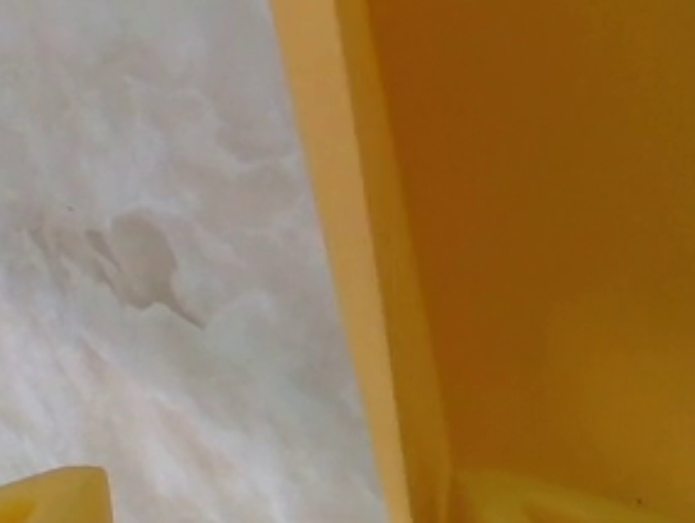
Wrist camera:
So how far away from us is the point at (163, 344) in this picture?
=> 9.3 in.
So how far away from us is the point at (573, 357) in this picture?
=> 5.6 in.
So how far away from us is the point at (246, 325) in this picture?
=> 8.1 in.
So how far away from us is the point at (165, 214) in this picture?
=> 8.2 in.
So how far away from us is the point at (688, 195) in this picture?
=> 4.6 in.
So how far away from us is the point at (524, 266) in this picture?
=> 5.5 in.
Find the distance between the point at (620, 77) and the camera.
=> 4.6 in.
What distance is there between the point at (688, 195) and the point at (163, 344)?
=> 5.9 in.
